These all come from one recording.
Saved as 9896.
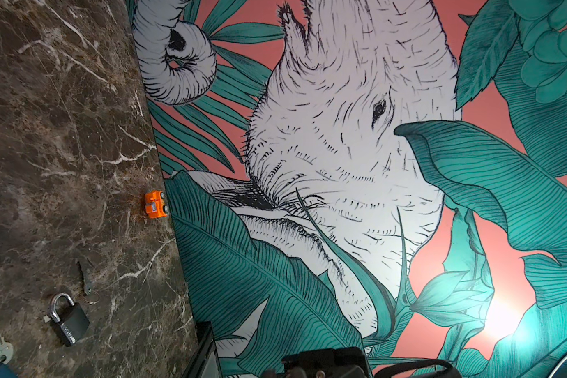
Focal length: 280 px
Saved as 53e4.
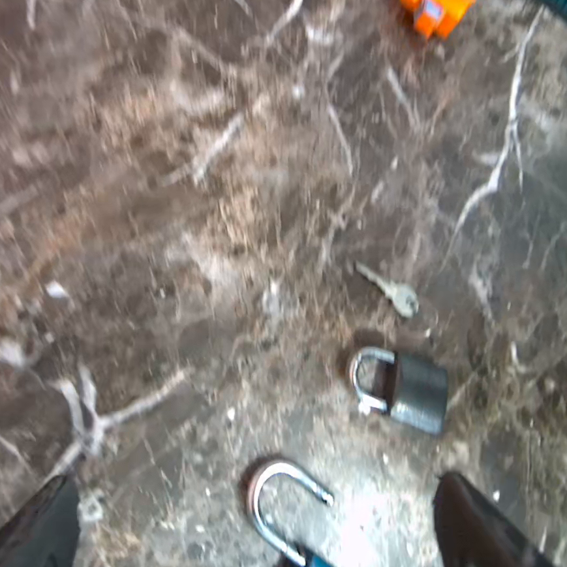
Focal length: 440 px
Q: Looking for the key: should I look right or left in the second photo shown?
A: right
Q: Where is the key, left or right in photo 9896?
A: left
